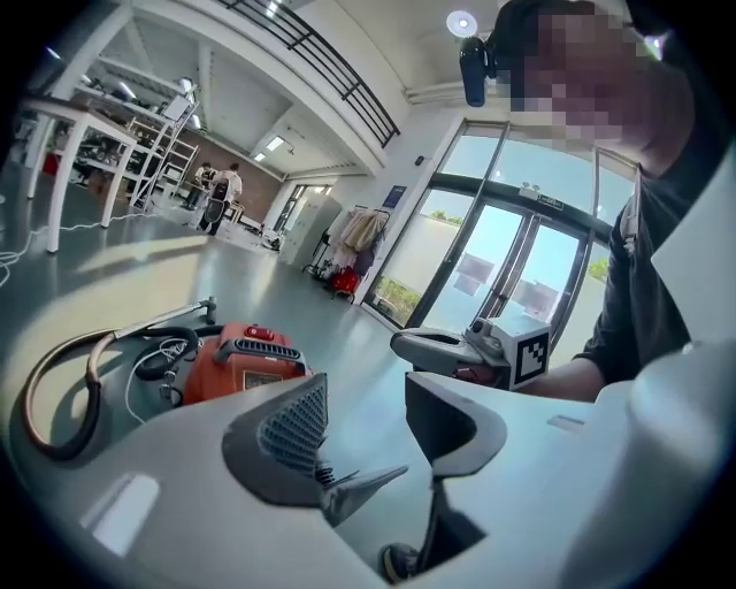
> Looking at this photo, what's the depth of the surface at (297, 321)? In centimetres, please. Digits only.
134.5
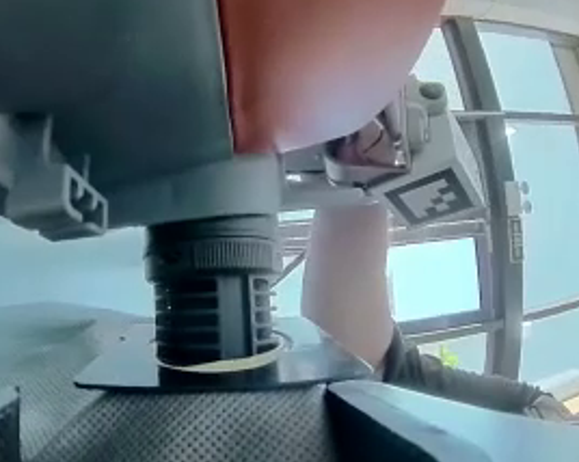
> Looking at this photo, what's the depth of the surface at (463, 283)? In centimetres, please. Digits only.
263.5
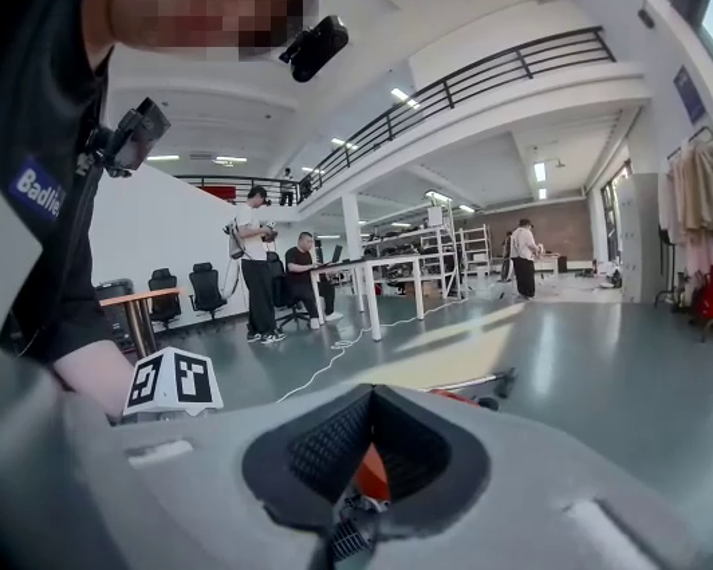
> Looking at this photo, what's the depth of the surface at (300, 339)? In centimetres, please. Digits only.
207.5
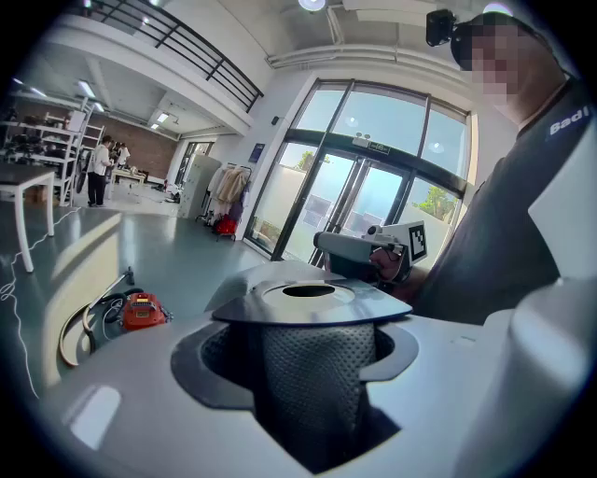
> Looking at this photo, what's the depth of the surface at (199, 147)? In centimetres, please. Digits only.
441.9
